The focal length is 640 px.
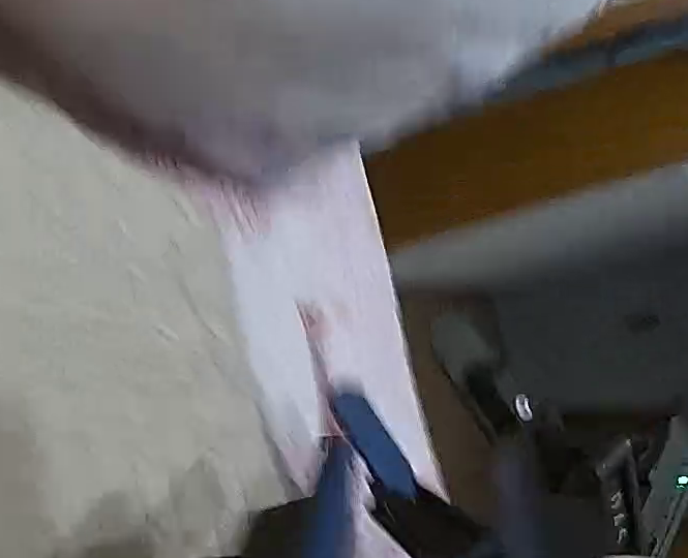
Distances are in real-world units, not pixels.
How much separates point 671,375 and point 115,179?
3654mm

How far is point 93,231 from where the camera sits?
0.274 metres

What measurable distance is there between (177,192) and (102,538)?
190 millimetres

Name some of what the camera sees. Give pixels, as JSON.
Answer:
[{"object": "wooden headboard", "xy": [641, 138]}]

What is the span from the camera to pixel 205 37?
235 mm

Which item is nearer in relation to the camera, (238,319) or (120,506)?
(120,506)

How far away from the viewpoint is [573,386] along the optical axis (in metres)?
3.523

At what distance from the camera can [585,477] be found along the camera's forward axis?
8.17 inches

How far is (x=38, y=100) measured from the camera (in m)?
0.251

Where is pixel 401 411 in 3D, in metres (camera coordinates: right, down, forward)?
(0.046, 0.108, 0.509)

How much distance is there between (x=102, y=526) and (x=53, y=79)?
0.180m

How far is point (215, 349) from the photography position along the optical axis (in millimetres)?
332

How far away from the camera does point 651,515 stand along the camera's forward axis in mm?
225

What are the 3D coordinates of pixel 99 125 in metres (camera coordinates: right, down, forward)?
(-0.120, -0.074, 0.289)

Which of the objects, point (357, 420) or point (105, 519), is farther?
point (357, 420)

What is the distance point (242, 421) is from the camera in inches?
13.05

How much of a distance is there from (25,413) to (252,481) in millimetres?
142
